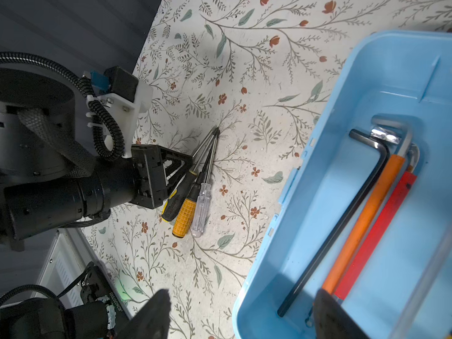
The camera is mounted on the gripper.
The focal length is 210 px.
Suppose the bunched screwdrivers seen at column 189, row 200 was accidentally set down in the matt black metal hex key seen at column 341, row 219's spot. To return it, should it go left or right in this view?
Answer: left
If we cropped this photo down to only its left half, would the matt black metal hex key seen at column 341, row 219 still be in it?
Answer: no
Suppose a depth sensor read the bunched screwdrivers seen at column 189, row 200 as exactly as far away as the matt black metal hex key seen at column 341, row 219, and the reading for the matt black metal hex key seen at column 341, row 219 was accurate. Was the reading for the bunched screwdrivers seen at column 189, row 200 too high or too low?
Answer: too low
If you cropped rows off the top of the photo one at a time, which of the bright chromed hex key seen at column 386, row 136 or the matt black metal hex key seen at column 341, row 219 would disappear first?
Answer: the bright chromed hex key
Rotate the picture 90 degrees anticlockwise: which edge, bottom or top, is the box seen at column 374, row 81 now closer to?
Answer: top
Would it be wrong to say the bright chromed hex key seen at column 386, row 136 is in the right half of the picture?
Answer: no
